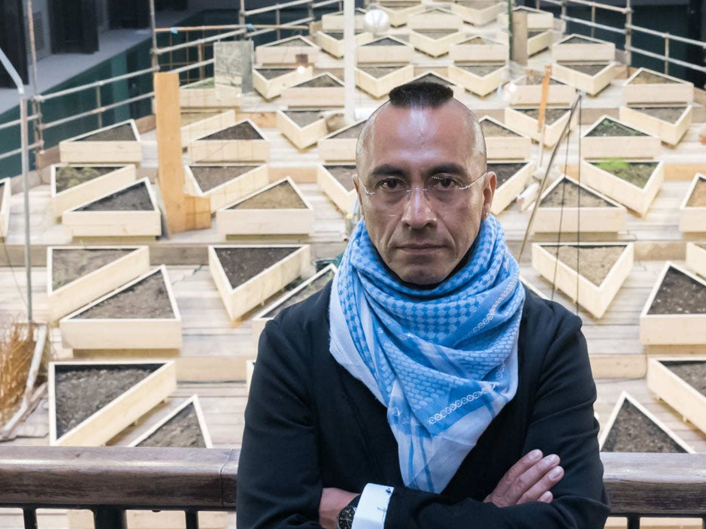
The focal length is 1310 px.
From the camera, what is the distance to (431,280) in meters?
1.63

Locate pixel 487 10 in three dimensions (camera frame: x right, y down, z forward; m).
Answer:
(2.25, -4.25, 21.64)

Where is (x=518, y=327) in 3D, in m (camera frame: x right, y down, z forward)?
(0.20, 0.08, 1.59)

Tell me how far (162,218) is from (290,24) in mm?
8112

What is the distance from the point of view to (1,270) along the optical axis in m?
10.5

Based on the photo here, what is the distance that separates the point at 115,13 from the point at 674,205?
47.7 feet

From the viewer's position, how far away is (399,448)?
1545mm

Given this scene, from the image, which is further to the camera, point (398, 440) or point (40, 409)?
point (40, 409)

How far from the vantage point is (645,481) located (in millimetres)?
1616

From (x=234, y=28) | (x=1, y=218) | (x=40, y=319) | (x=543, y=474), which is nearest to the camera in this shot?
(x=543, y=474)

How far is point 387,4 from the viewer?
21841mm

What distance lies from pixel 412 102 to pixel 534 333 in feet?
1.08

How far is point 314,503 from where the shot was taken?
1.53 m

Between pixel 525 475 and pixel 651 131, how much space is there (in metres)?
12.8

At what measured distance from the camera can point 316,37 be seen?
19255 millimetres

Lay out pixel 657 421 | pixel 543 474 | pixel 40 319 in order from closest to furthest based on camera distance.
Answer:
1. pixel 543 474
2. pixel 657 421
3. pixel 40 319

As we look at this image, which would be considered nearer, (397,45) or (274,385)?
(274,385)

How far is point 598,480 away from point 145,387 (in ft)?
22.1

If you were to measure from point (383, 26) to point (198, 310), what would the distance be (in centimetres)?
669

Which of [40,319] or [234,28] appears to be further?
[234,28]

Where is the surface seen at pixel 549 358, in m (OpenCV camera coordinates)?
(0.24, 0.12, 1.59)

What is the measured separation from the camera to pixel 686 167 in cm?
1280

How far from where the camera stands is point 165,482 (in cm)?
169
